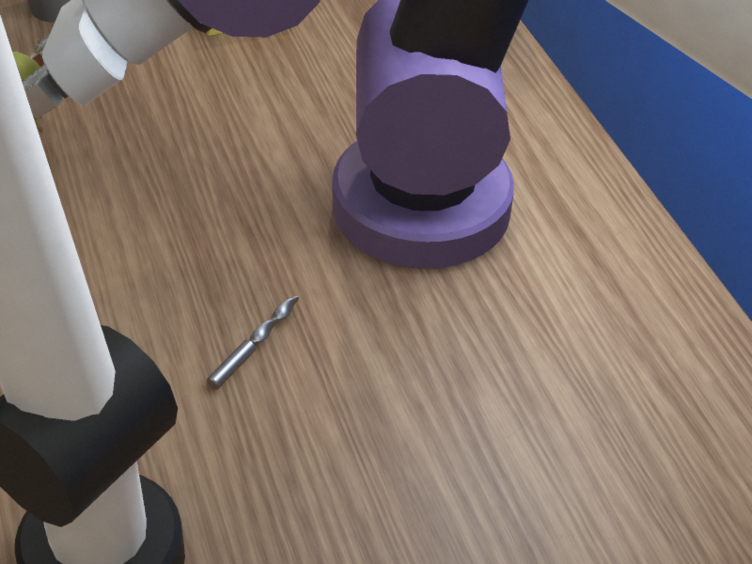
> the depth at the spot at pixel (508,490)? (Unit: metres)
It's about 0.819 metres away.
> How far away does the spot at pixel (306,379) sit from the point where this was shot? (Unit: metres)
The camera is 0.880 metres from the spot at pixel (306,379).
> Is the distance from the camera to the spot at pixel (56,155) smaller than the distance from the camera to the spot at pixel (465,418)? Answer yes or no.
no
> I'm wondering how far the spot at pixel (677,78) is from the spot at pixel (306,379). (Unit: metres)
Looks like 0.497 metres.
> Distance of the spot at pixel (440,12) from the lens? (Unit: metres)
The camera is 0.843 metres from the spot at pixel (440,12).
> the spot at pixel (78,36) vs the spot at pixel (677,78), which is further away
The more distant is the spot at pixel (677,78).
